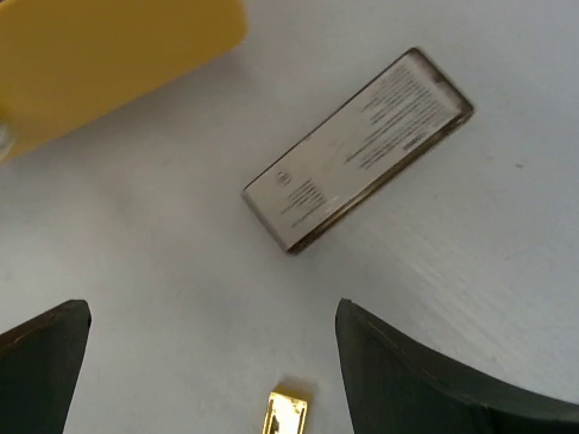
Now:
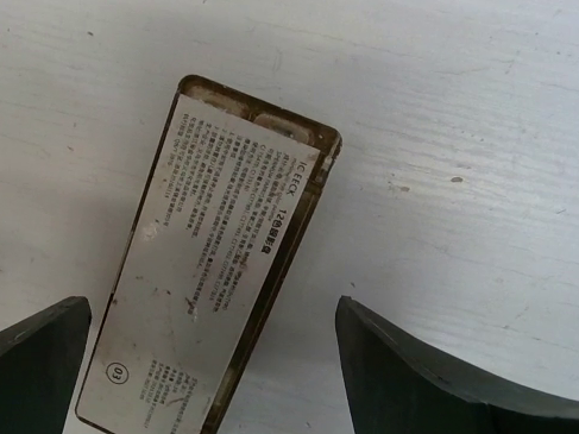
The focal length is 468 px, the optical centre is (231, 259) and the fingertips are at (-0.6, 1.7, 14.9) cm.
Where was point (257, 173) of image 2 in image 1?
[422, 108]
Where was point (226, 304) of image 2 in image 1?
[367, 167]
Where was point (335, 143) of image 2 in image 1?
[470, 113]
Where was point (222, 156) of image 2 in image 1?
[409, 93]
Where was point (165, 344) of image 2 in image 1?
[321, 173]
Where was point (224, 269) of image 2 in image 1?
[377, 148]
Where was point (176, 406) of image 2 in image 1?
[304, 211]
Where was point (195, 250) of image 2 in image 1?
[369, 131]
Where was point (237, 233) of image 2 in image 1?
[395, 133]
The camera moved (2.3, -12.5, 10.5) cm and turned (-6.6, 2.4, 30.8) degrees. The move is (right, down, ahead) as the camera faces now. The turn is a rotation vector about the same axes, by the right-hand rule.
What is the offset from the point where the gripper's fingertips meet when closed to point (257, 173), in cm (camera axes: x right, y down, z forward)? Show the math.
In image 1: (422, 108)
Lens distortion: small
With the camera's turn undone = (422, 108) rotated by (6.6, -2.4, -30.8) degrees = (288, -26)
Shift in y = -26 - 173 = -199 px
Pixels from centre = -26 - 259 = -285 px
Depth = (focal length × move down - pixels from centre × move ahead) / shift = (468 × (-12.5) - (-285) × 10.5) / (-199) = (-5850 - (-2992.5)) / (-199) = -2857.5 / (-199) = 14.4 cm
Right of the camera = (x - centre x) × depth / focal length = (257 - 231) × 14.4 / 468 = 0.8 cm
Down from the camera = (y - centre y) × depth / focal length = (173 - 259) × 14.4 / 468 = -2.6 cm
Offset = (right, down, depth) - fingertips = (0.8, -2.6, 14.4) - (-0.6, 1.7, 14.9) = (1.4, -4.3, -0.5) cm
Is that point where the fingertips would close? no
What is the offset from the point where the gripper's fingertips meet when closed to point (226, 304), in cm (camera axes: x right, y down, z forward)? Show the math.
In image 1: (367, 167)
Lens distortion: small
With the camera's turn undone = (367, 167) rotated by (6.6, -2.4, -30.8) degrees = (269, 59)
Shift in y = 59 - 304 = -245 px
Pixels from centre = 59 - 259 = -200 px
Depth = (focal length × move down - pixels from centre × move ahead) / shift = (468 × (-12.5) - (-200) × 10.5) / (-245) = (-5850 - (-2100)) / (-245) = -3750 / (-245) = 15.3 cm
Right of the camera = (x - centre x) × depth / focal length = (226 - 231) × 15.3 / 468 = -0.2 cm
Down from the camera = (y - centre y) × depth / focal length = (304 - 259) × 15.3 / 468 = 1.5 cm
Offset = (right, down, depth) - fingertips = (-0.2, 1.5, 15.3) - (-0.6, 1.7, 14.9) = (0.4, -0.2, 0.4) cm
Is that point where the fingertips would close? yes
